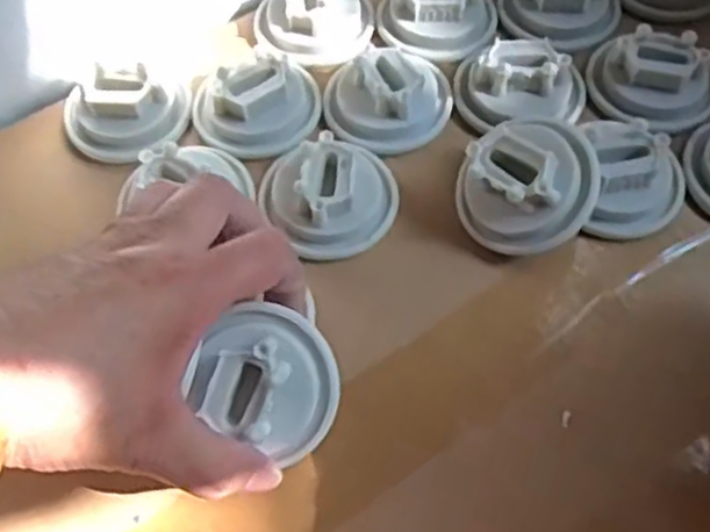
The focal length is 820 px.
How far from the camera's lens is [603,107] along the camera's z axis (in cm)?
41.4

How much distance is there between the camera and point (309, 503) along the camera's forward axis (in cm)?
32.1

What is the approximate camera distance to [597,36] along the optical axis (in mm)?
434

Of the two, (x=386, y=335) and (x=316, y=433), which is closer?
(x=316, y=433)

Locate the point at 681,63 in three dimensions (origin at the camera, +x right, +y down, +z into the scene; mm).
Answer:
(161, -100, 399)

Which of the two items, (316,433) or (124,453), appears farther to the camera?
(316,433)

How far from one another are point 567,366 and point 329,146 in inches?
5.67

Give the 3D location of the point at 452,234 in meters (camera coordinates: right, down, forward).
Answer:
(0.046, -0.015, 0.383)

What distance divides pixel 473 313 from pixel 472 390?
0.037m

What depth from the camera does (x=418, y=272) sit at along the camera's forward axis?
1.223 feet

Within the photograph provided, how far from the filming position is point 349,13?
0.437 metres

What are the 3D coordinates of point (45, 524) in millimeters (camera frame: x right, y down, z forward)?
(-122, 101, 329)

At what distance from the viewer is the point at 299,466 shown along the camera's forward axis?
0.326m

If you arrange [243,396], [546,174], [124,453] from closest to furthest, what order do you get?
[124,453] → [243,396] → [546,174]

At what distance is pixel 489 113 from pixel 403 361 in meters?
0.135

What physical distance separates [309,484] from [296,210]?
12.1 centimetres

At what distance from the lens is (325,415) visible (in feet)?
1.050

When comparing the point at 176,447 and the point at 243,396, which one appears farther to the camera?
the point at 243,396

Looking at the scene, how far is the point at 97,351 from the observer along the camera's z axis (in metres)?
0.253

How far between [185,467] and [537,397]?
0.481ft

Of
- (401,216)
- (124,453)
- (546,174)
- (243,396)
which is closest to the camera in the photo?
(124,453)

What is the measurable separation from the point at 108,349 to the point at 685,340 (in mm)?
234

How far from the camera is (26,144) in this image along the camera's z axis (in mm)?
421
